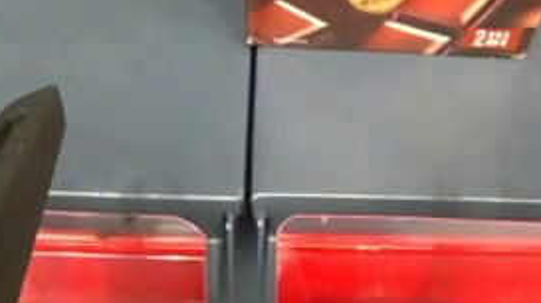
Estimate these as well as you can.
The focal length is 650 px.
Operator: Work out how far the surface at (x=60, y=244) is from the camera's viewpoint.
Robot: It's roughly 175 millimeters from the lens.
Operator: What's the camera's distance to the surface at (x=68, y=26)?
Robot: Its depth is about 223 millimeters.
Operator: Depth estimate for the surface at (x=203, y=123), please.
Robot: It's roughly 200 millimeters from the lens.
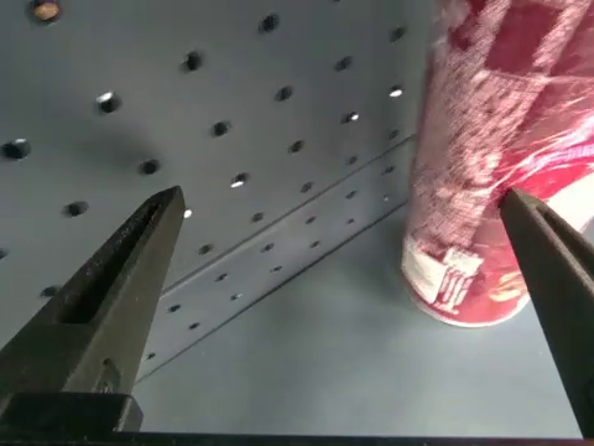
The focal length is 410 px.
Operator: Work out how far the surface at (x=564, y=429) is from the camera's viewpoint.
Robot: It's roughly 169 millimeters from the lens.
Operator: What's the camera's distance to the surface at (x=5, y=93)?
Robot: Its depth is about 91 millimeters.
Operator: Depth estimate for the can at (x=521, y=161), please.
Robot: It's roughly 115 millimeters from the lens.
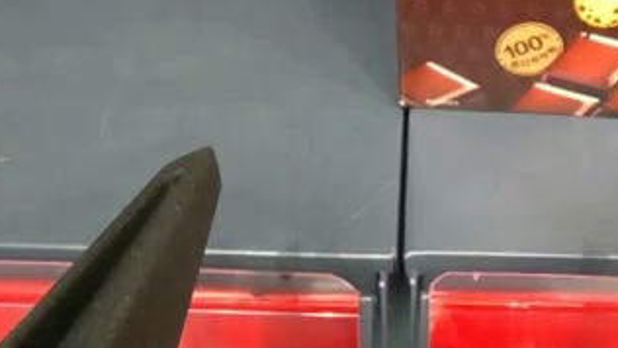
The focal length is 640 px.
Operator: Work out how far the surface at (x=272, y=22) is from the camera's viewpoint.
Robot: It's roughly 256 millimeters from the lens.
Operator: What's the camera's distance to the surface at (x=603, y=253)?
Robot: Its depth is about 174 millimeters.
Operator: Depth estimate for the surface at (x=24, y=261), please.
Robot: It's roughly 199 millimeters from the lens.
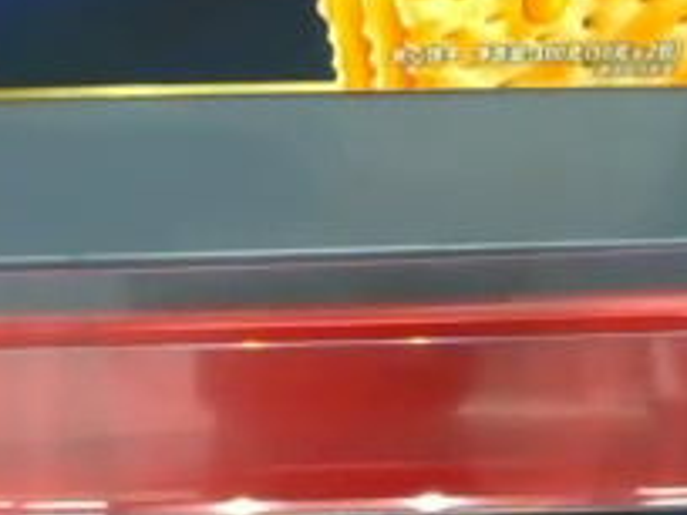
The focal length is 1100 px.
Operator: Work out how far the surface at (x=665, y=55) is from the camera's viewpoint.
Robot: It's roughly 200 millimeters from the lens.
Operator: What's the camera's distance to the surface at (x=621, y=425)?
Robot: Its depth is about 187 millimeters.
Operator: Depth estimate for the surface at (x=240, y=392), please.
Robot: It's roughly 181 millimeters from the lens.
